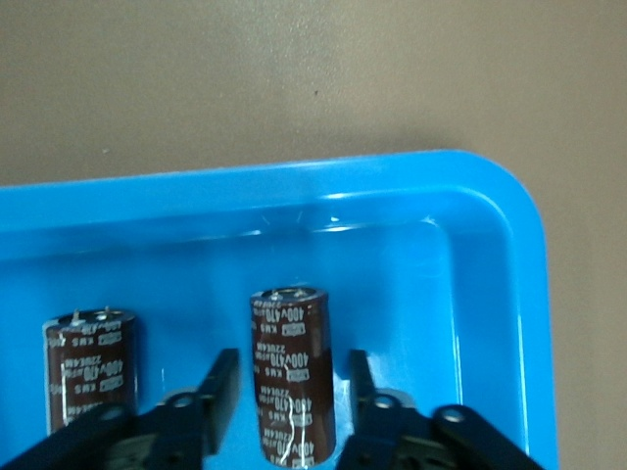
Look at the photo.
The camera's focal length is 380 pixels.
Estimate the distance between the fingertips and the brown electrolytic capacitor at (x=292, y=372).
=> My estimate: 38 mm.
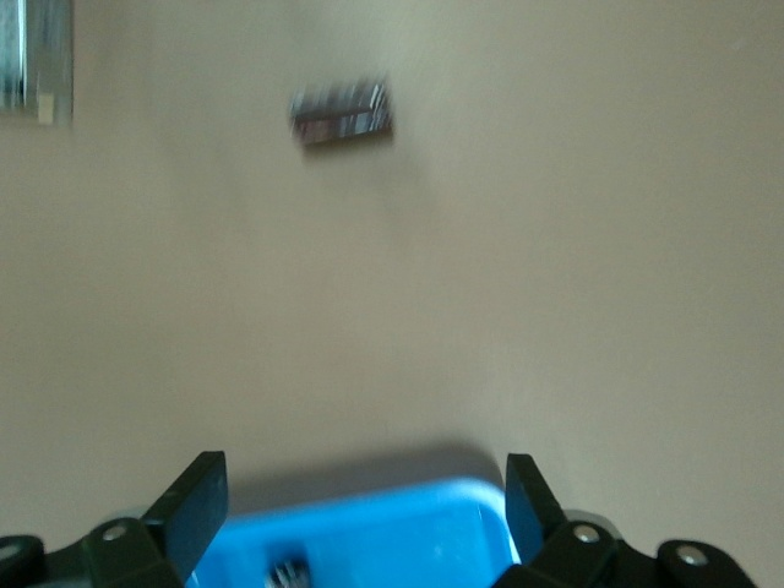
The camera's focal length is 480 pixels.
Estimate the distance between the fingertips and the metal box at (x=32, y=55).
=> My estimate: 319 mm.
